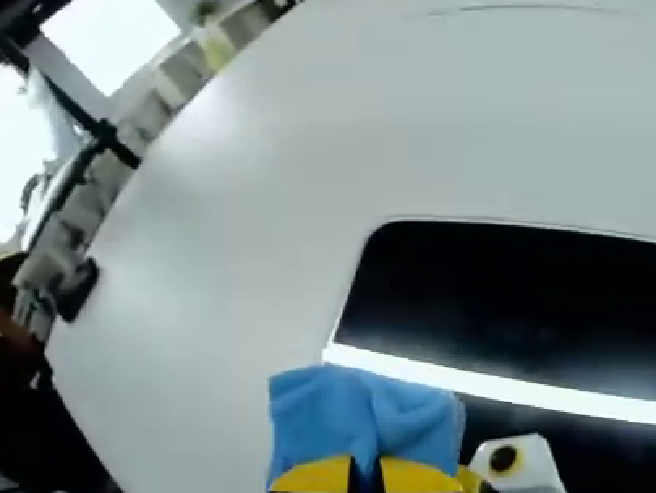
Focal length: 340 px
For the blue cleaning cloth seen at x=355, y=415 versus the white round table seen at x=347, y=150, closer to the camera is the blue cleaning cloth.
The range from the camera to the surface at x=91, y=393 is 252 mm.
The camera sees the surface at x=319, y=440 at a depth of 108 mm.
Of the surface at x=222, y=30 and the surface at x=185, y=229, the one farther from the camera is the surface at x=222, y=30.
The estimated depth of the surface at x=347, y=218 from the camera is 206 mm.
